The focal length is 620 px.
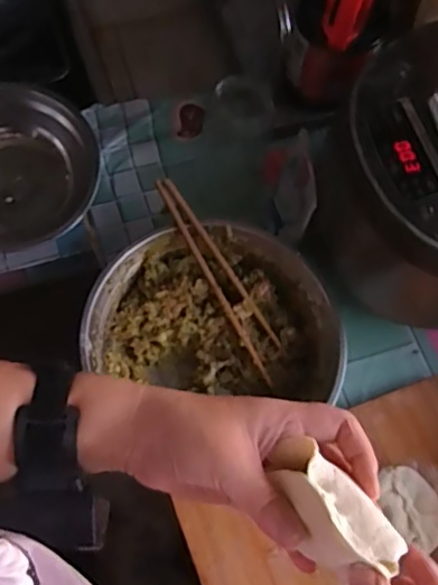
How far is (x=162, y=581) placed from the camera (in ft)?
4.377

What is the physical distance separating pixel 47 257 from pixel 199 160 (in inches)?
8.91

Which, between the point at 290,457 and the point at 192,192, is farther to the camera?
the point at 192,192

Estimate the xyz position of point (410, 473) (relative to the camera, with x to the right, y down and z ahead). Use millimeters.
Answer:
(184, 175, 620)

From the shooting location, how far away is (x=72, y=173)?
0.684m

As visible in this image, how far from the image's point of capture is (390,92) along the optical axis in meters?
0.553

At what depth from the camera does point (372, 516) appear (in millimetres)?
331

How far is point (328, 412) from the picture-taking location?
370 mm

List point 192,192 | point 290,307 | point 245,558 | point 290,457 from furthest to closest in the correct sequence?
point 192,192 → point 290,307 → point 245,558 → point 290,457

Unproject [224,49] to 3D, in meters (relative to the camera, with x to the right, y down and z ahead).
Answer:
(0.006, -0.313, 0.805)

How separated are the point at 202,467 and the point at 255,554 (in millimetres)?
278

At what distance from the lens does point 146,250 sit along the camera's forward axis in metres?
0.645

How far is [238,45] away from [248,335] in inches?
22.31

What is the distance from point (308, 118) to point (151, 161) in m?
0.203

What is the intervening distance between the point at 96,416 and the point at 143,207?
1.423 feet

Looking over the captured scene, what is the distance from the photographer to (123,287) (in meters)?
0.645

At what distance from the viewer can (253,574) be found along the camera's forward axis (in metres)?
0.576

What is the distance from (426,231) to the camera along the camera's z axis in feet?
1.673

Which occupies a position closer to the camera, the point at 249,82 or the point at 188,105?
the point at 249,82

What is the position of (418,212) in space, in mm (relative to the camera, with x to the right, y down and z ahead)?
(160, -65, 515)

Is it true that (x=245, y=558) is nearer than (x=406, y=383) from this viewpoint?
Yes

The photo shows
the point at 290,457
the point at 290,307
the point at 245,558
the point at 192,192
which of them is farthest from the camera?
the point at 192,192

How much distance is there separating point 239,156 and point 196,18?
23.3 centimetres
